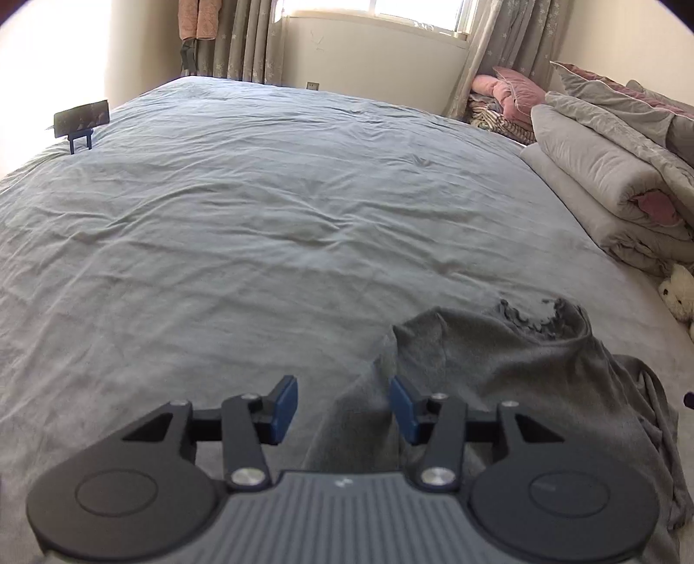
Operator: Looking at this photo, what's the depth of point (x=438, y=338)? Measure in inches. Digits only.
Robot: 11.1
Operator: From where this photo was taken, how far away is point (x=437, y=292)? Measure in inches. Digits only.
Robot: 13.9
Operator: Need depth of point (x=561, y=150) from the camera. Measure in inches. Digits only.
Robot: 27.3
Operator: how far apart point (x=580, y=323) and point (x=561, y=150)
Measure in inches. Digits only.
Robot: 26.8
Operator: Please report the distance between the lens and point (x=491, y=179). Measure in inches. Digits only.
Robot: 27.1
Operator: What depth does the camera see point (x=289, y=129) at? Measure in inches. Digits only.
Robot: 27.4
